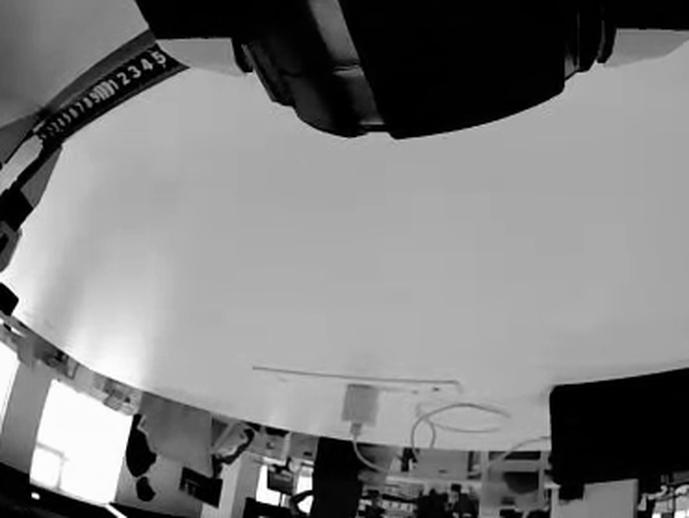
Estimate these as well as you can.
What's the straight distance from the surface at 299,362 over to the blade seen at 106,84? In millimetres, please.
402 mm.
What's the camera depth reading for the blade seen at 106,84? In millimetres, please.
167 mm.
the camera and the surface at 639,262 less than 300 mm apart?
Yes.
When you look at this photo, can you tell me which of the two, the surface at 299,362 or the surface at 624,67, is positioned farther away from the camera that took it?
The surface at 299,362.
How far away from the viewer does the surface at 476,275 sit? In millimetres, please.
251 mm.
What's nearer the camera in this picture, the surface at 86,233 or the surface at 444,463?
The surface at 86,233.
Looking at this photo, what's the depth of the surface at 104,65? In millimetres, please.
163 mm.
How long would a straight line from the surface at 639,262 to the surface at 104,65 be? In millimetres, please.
333 mm.
